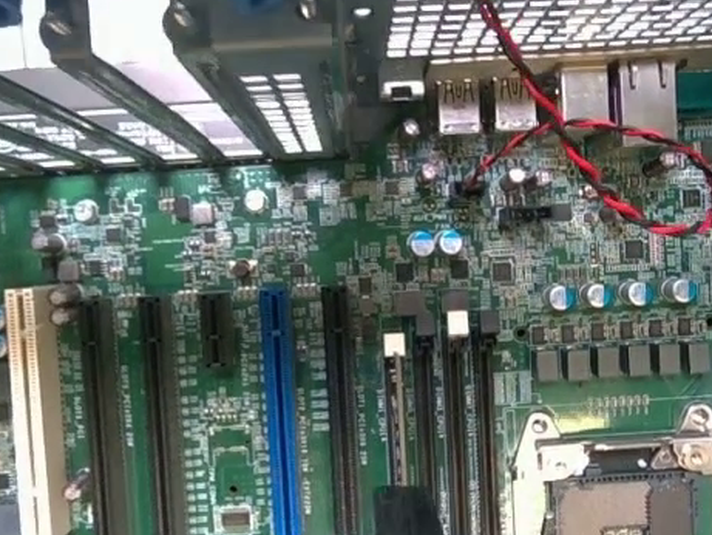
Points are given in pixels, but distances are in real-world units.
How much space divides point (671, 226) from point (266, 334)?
14.1 centimetres

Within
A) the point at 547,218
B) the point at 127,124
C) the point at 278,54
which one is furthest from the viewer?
the point at 547,218

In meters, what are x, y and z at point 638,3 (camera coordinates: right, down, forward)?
(0.067, -0.062, 0.144)

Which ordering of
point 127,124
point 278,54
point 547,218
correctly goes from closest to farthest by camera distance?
point 278,54 → point 127,124 → point 547,218

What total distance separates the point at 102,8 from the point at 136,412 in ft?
0.487

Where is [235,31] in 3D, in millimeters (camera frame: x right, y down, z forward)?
(-20, -38, 99)

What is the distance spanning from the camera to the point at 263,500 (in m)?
0.212

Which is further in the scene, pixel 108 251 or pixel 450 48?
pixel 108 251

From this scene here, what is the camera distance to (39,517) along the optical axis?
197 mm

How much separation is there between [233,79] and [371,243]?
104 mm

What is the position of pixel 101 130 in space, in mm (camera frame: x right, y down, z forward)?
(-65, -35, 156)

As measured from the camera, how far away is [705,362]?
0.670 ft

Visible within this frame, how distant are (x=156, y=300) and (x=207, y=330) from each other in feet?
0.064

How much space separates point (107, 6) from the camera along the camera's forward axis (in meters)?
0.101

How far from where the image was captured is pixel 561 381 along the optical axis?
21.1cm

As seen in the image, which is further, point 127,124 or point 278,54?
point 127,124

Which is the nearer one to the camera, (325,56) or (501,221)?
(325,56)

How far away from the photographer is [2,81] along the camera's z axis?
0.111 meters

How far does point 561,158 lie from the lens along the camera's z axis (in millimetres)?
210

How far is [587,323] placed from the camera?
21.1 cm

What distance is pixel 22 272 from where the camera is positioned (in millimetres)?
210

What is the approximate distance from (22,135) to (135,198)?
0.182 ft

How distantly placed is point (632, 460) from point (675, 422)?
0.020 metres
